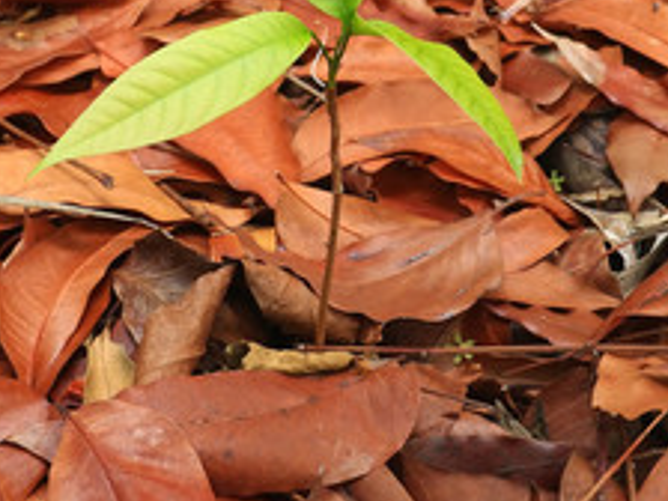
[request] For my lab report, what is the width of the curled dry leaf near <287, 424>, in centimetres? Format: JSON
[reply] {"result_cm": 3.6}
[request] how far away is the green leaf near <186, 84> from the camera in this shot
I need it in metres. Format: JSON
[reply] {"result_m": 0.479}
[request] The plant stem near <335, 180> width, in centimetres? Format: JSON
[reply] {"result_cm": 0.3}
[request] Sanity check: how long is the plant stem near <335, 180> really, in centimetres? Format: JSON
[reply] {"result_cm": 9.2}
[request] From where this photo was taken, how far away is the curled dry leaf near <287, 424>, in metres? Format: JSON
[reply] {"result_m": 0.564}
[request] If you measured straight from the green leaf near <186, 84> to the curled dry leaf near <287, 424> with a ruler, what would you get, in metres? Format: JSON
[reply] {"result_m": 0.139}
